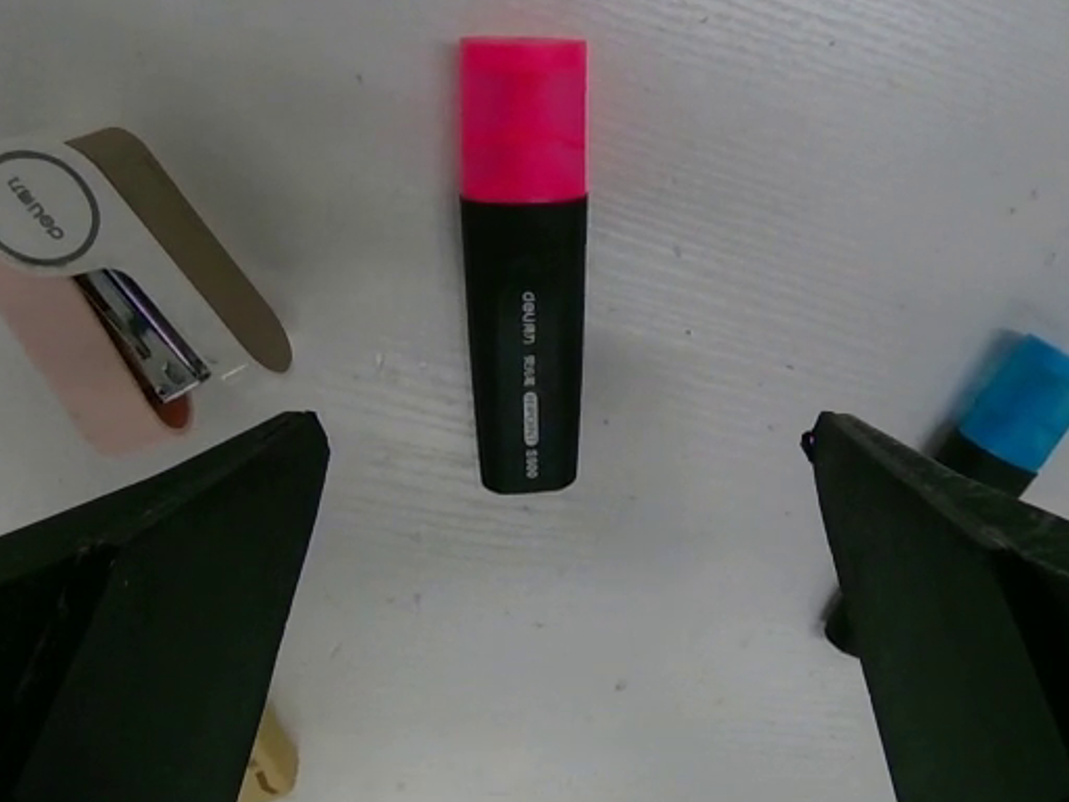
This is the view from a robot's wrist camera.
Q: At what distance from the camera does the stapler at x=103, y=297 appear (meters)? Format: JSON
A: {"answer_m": 0.158}
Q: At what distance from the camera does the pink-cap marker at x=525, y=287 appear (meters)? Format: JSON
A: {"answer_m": 0.179}
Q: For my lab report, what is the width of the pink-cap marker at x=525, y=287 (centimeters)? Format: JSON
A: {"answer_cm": 2.7}
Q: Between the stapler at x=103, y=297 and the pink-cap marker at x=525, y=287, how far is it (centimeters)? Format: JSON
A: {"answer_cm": 8.3}
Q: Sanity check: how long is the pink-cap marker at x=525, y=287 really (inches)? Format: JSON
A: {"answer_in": 4.1}
